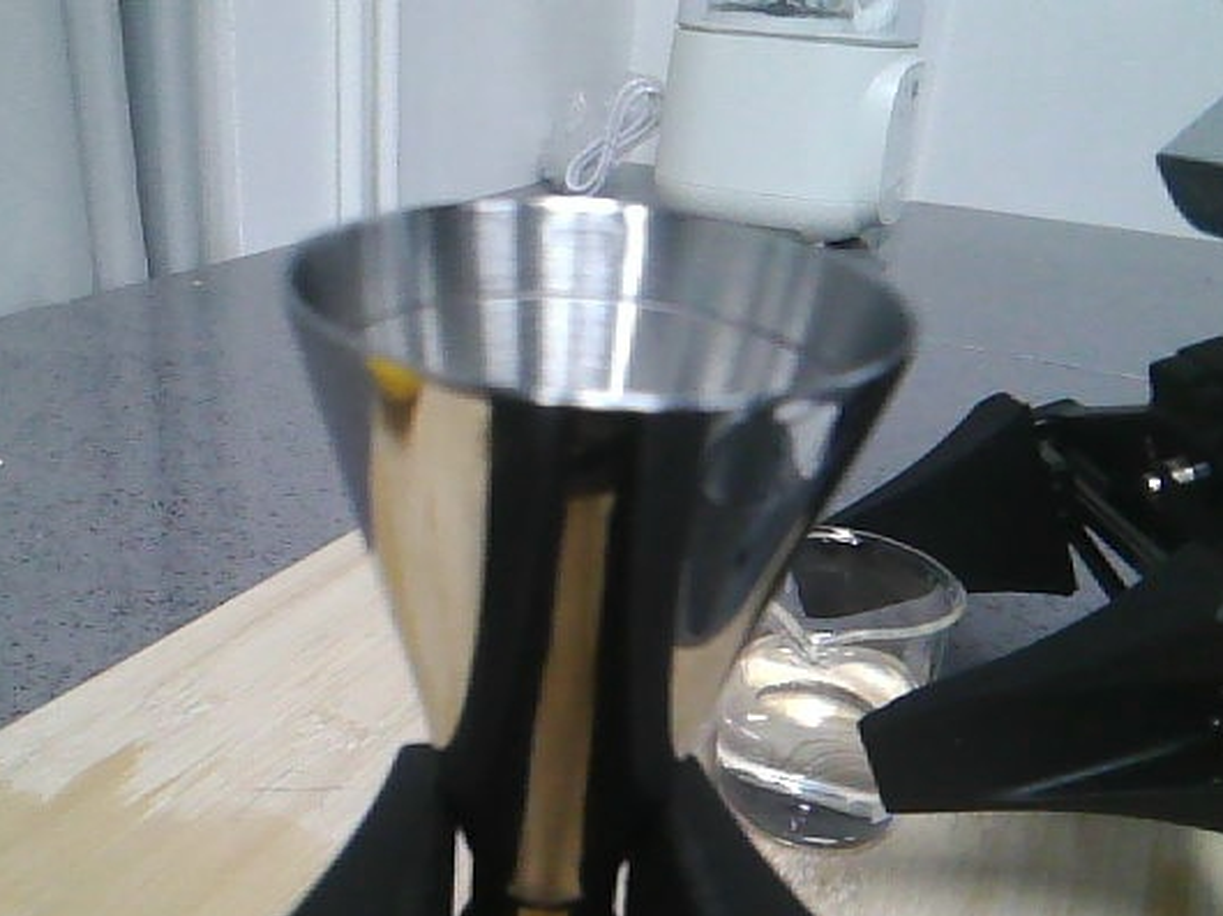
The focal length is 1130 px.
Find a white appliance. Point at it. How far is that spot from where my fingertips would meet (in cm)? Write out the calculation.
Where the fingertips would meet: pixel (546, 830), depth ≈ 11.6 cm
White appliance: pixel (792, 98), depth ≈ 93.0 cm
Forward = object depth - fingertip depth = 93.0 - 11.6 = 81.4 cm
Right of the fingertips ≈ 19.7 cm
Down from the fingertips ≈ -36.5 cm
Straight-line distance = √(forward² + right² + down²) = √(81.4² + 19.7² + (-36.5)²) = 91.4 cm
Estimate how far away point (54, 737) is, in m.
0.281
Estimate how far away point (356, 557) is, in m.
0.376
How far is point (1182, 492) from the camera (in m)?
0.249
